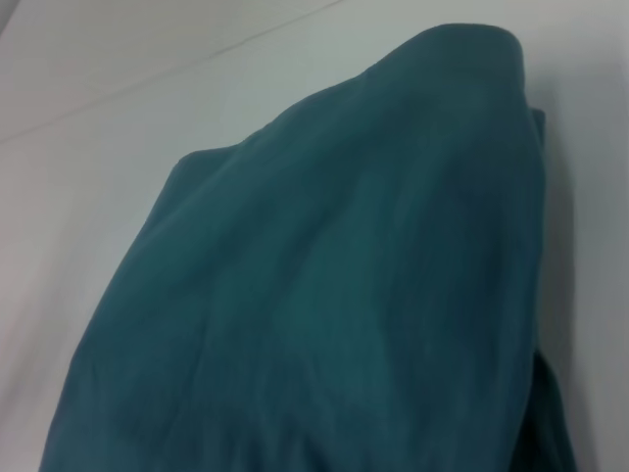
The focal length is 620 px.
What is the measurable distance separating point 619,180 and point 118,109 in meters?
0.441

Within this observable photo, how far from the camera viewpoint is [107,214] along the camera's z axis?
0.479 m

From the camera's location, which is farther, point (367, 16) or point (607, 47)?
point (367, 16)

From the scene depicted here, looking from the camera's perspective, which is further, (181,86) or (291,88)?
(181,86)

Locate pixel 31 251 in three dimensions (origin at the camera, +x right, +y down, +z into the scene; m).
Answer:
(-0.238, 0.013, 0.525)

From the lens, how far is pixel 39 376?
424 millimetres

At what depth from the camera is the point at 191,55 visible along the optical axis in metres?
0.525

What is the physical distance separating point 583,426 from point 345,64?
10.12 inches

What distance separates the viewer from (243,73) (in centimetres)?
45.9

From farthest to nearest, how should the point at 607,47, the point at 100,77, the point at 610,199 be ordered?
the point at 100,77 > the point at 607,47 > the point at 610,199

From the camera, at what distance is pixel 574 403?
215 millimetres

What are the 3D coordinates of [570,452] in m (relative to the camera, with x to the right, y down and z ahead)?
(0.086, 0.073, 0.209)

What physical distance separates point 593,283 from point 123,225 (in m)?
0.334

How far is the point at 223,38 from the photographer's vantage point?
1.655 ft

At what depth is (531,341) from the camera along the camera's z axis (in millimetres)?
224

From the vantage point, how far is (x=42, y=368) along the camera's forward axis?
42.7 centimetres

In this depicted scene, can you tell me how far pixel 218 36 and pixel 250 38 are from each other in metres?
0.047

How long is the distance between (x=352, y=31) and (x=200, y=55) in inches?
6.46

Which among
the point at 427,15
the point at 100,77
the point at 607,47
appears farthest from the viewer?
the point at 100,77

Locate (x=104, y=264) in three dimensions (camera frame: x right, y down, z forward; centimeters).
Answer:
(-15.0, 2.0, 44.6)

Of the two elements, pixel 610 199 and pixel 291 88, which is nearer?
pixel 610 199

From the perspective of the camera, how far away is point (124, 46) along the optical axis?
623 millimetres

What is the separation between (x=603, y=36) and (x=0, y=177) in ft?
1.957
